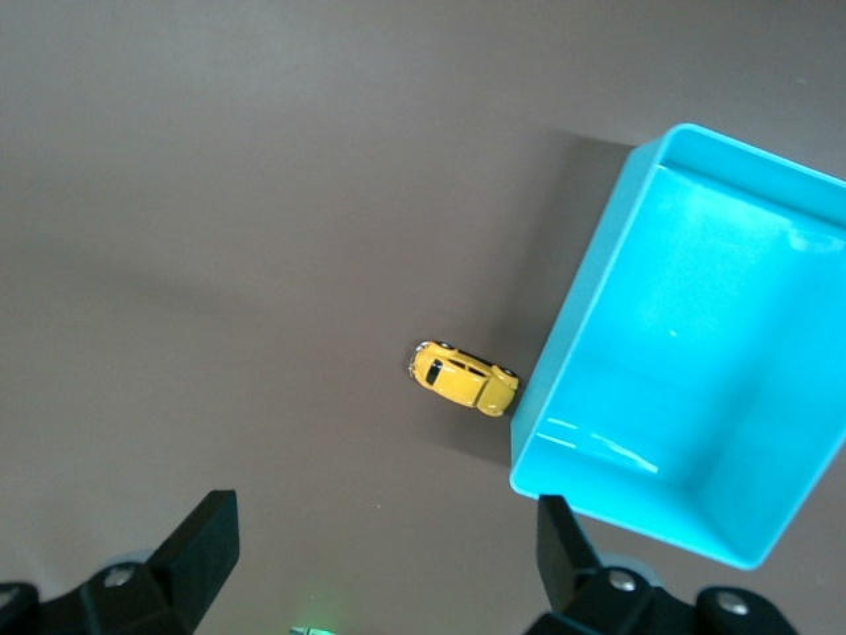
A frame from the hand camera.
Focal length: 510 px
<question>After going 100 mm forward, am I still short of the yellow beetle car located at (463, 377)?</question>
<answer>Yep.</answer>
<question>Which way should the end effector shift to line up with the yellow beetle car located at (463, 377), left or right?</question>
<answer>right</answer>
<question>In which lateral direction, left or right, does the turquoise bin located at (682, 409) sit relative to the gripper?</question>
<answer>right</answer>
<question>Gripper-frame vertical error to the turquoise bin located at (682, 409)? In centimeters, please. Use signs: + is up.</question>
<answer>-7.3</answer>
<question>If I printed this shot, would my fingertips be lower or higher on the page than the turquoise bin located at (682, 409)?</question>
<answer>Lower.</answer>
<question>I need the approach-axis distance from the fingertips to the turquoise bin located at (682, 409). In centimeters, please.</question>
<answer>34.7</answer>
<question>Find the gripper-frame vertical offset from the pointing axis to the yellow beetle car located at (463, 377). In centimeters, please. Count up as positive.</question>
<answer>-3.3</answer>
